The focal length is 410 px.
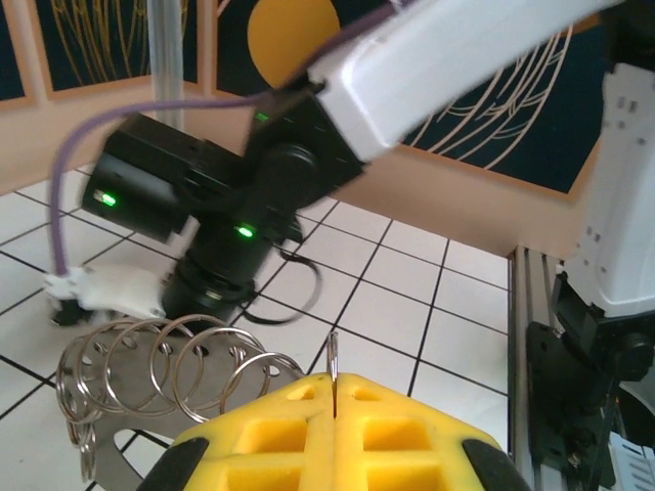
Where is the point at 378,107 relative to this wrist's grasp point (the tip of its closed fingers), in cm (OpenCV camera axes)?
(2.7, -11.1, 12.7)

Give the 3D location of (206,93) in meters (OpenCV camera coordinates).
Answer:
(-0.237, -0.306, 0.801)

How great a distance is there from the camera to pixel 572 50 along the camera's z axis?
1.811 ft

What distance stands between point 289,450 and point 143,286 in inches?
10.28

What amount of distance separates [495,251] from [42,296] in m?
0.678

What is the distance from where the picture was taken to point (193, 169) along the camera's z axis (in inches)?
9.47

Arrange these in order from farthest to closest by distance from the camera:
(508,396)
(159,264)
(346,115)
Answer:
(159,264), (508,396), (346,115)

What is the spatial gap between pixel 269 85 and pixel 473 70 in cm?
59.5

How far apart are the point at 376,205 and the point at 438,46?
56.1 centimetres

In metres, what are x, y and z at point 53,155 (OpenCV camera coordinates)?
(-0.439, -0.148, 0.648)

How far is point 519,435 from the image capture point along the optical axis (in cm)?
38.6

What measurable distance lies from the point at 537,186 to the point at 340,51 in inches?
21.28

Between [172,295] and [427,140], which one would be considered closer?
[172,295]

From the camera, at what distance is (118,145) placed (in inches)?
9.21

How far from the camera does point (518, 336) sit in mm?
506

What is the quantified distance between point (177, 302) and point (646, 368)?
394 millimetres

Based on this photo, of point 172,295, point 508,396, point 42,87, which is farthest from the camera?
point 42,87

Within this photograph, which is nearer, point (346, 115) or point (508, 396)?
point (346, 115)

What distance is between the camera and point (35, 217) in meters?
0.533

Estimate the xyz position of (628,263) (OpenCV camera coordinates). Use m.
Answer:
(0.233, 0.012, 0.308)

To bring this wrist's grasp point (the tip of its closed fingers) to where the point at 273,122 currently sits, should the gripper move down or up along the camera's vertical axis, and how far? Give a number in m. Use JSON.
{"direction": "up", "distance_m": 0.102}

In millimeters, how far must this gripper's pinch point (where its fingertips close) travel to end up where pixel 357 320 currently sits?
392

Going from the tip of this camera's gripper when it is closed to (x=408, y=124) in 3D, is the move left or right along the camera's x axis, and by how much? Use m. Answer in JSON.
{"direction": "right", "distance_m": 0.046}

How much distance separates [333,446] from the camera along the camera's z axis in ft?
0.205

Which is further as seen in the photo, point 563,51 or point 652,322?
point 563,51

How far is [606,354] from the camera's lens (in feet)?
1.163

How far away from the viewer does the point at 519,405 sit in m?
0.414
